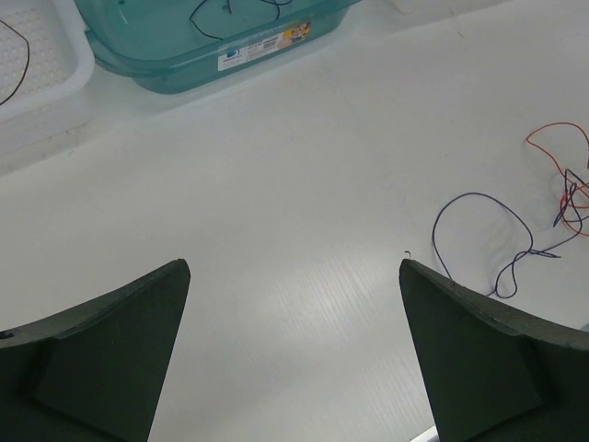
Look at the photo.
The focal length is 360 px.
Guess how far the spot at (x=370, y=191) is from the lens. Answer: Estimated at 43.9cm.
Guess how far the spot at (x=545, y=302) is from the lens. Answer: Estimated at 42.8cm.
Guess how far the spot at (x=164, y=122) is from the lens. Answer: Estimated at 43.2cm.
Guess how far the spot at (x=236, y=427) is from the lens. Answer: Estimated at 35.7cm.
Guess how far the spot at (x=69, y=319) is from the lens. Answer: Estimated at 8.6cm.
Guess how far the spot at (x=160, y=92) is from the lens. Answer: Estimated at 43.0cm.
